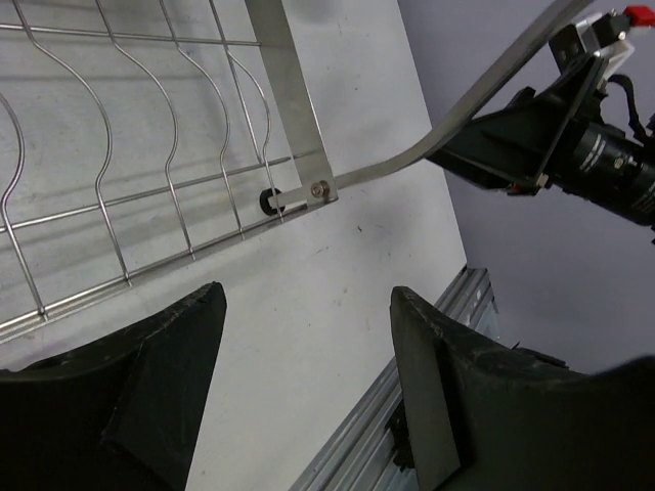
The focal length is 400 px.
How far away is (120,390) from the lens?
7.5cm

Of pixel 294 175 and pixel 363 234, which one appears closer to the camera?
pixel 294 175

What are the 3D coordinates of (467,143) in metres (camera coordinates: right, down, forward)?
(0.111, -0.080, 0.302)

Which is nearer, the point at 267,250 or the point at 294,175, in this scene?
the point at 267,250

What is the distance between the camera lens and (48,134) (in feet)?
0.706

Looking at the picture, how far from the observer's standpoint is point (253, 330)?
30.9 cm

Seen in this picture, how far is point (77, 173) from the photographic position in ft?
0.735

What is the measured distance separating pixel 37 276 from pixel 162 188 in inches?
3.45

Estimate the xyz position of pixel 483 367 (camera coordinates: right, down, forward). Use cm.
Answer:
(3.0, 2.1, 7.2)

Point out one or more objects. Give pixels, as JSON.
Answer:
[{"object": "wire floor", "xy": [155, 153]}]

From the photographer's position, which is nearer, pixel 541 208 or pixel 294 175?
pixel 294 175

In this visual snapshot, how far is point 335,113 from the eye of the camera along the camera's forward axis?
1.392 ft

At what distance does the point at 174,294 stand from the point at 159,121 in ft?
0.379

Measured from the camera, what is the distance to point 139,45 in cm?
26.2

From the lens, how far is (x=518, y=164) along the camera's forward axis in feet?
0.974

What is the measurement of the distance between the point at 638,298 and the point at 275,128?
60.5 cm

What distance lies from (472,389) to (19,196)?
0.751 feet

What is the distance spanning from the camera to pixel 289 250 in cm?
34.8
